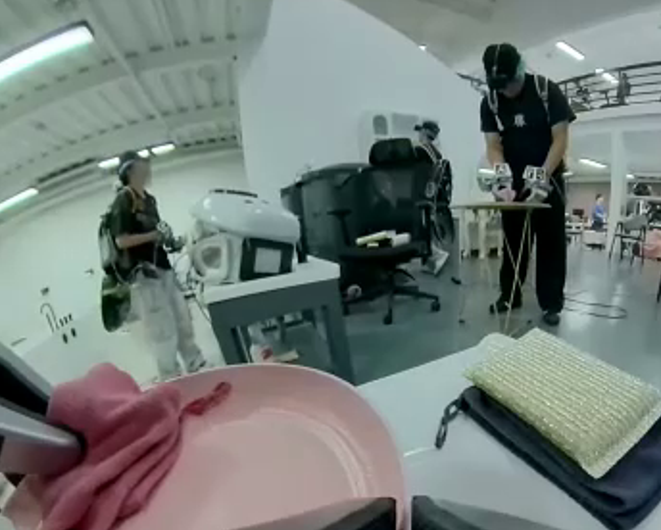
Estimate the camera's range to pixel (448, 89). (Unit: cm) 392.5
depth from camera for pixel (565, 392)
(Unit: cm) 13.3
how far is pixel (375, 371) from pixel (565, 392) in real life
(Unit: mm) 1168
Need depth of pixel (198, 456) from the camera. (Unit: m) 0.164
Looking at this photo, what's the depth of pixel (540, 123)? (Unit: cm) 124.8
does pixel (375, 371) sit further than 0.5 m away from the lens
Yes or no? yes
